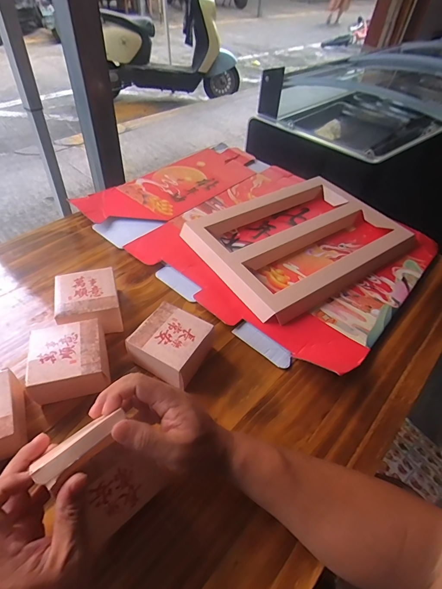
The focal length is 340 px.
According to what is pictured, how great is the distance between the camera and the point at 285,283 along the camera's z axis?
23.81 inches

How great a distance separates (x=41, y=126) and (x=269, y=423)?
44.83 inches

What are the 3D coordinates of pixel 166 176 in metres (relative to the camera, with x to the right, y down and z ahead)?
(-0.135, -0.293, 0.831)

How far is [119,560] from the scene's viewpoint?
332 millimetres

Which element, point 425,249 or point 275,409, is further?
point 425,249

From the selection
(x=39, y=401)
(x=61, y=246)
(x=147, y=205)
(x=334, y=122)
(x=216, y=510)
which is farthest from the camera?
(x=334, y=122)

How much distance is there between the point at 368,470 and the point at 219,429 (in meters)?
0.20

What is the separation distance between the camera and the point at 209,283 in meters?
0.58

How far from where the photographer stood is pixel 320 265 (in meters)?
0.65

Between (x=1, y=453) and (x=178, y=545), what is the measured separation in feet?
0.73

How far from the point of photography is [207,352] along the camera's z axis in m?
0.50

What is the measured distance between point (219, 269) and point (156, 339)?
0.670 feet

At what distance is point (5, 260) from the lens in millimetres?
602

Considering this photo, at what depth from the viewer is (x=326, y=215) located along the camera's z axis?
0.74m

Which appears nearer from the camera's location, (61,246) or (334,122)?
(61,246)

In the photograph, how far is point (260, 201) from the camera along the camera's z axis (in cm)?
79.5

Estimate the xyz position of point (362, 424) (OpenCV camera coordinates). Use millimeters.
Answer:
(188, 173, 445)

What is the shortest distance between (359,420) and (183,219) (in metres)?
0.50

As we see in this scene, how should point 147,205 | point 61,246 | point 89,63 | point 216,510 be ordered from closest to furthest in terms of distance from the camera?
point 216,510, point 61,246, point 147,205, point 89,63

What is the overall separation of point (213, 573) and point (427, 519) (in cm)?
21.2

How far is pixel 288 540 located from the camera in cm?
34.3

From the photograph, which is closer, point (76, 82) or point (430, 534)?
point (430, 534)

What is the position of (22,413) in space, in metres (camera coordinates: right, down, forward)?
(-0.242, 0.145, 0.410)
